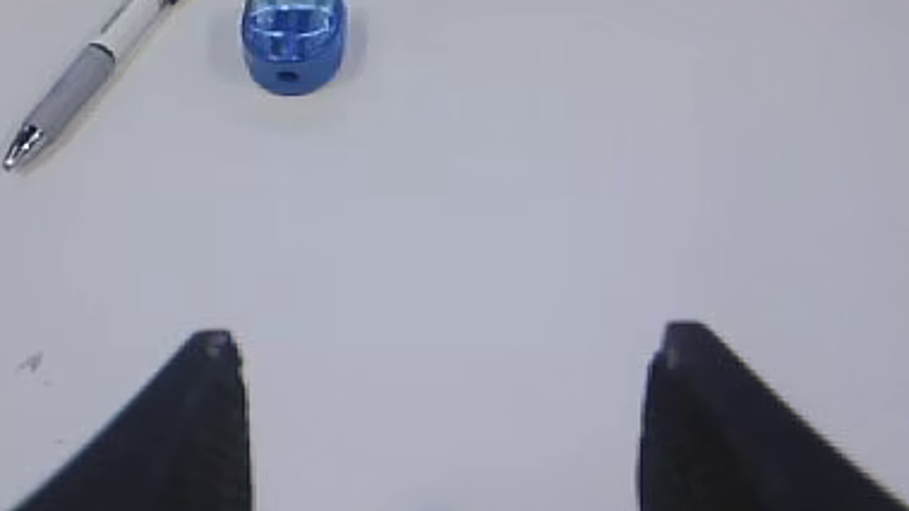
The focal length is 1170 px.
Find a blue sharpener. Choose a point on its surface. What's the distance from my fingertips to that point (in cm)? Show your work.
Where the fingertips would meet: at (438, 359), depth ≈ 12.1 cm
Blue sharpener: at (293, 27), depth ≈ 42.5 cm
Forward = object depth − fingertip depth = 42.5 − 12.1 = 30.4 cm
Right of the fingertips ≈ -5.5 cm
Down from the fingertips ≈ -5.6 cm
Total distance = √(forward² + right² + down²) = √(30.4² + (-5.5)² + (-5.6)²) = 31.4 cm
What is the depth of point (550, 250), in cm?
38.4
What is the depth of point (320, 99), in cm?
42.3
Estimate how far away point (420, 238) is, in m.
0.387
